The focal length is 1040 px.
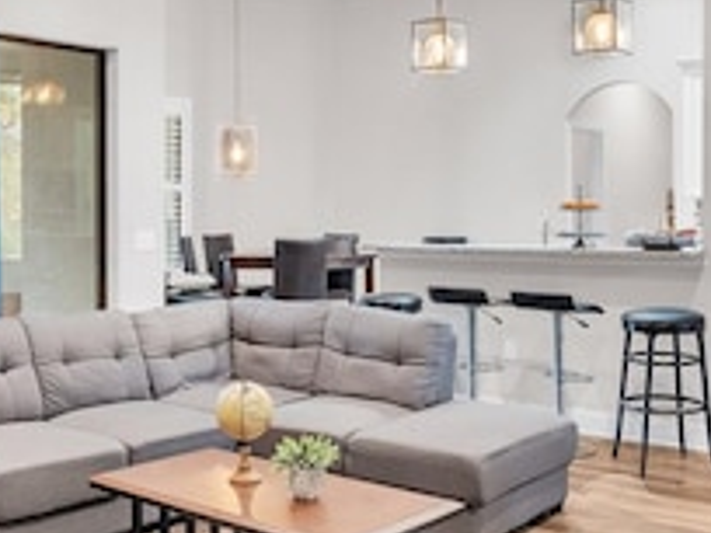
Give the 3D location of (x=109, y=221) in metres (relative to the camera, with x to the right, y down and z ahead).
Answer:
(-1.56, -0.29, 6.59)

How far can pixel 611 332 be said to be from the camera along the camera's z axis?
5959 millimetres

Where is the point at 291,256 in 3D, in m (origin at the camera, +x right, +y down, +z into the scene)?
(-0.47, -0.08, 7.60)

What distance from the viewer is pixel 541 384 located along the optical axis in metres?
6.27

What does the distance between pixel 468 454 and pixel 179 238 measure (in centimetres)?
632

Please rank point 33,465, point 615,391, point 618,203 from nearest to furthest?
point 33,465
point 615,391
point 618,203

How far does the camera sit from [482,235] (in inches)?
368

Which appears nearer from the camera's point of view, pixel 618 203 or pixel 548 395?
pixel 548 395

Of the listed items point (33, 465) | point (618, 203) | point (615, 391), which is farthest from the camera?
point (618, 203)

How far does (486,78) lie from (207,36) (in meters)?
2.78

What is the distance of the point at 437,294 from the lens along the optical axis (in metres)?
6.18

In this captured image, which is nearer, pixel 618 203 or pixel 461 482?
pixel 461 482

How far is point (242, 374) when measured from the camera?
5.30 m

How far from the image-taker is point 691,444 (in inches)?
221

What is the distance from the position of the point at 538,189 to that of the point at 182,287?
3.14m

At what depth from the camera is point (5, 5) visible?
19.2 ft

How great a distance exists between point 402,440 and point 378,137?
20.5ft

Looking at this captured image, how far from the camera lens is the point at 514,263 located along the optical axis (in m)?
6.23

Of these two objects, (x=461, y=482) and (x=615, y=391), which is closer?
(x=461, y=482)

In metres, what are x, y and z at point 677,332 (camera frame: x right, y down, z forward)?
(1.59, 0.32, 5.19)

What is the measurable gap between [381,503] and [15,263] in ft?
12.8

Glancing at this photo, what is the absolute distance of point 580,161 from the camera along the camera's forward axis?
29.4ft

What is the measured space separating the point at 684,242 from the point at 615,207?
3235 mm
